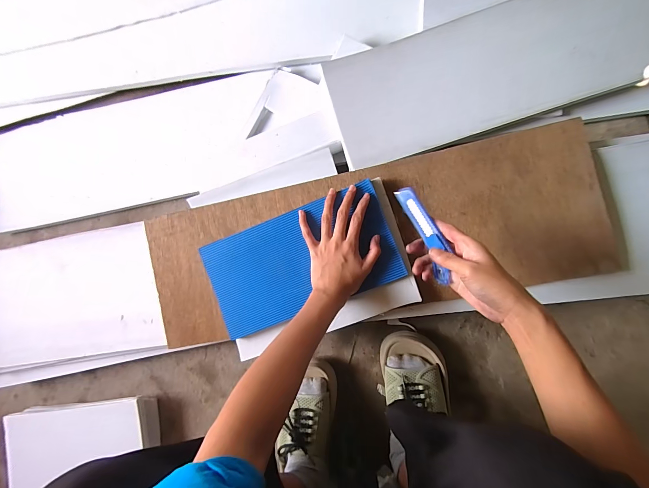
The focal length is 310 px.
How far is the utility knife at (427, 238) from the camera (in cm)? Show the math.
Edge pixels: (405, 187), (451, 282)
Physical size across the view ≈ 13.2 cm
Apparent size = √((451 - 405)² + (282 - 187)²) = 106 px
Distance from the camera = focal length × physical size / apparent size = 310 × 13.2 / 106 = 38.6 cm
